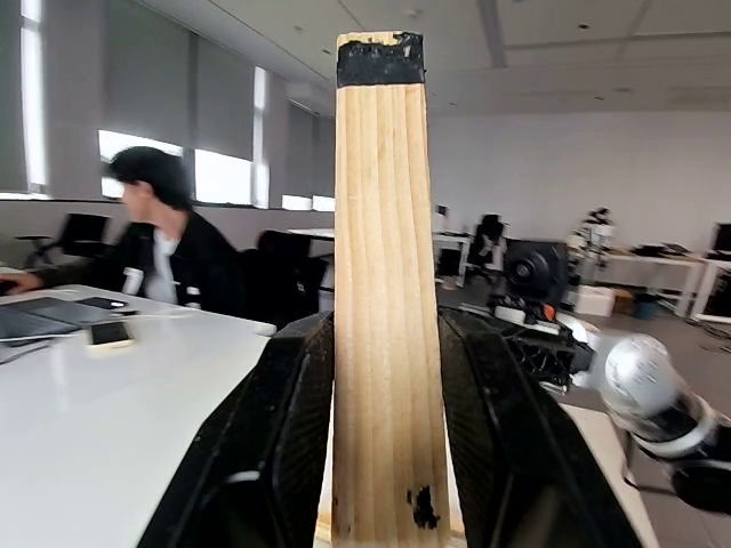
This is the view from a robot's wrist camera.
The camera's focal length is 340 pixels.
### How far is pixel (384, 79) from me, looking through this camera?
About 10.4 cm.

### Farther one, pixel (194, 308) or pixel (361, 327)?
Pixel (194, 308).

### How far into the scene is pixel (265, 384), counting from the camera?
About 6.2 cm.

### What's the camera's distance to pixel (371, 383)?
About 8.6 cm.

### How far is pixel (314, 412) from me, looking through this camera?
About 7.0 cm.

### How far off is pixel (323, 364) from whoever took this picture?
About 8.1 cm.

